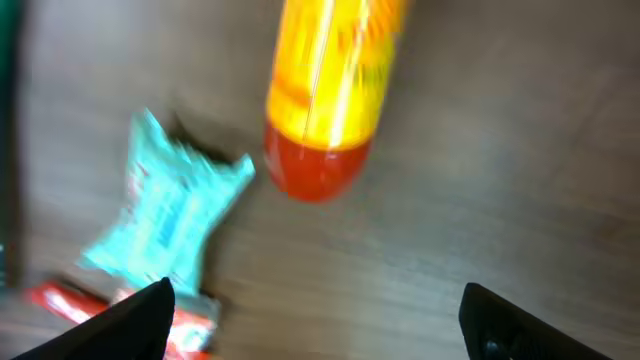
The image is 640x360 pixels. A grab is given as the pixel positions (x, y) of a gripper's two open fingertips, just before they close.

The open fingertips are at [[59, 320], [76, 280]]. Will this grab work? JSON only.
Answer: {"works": true}

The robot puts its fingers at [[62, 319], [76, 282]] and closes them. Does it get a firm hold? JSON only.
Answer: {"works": true}

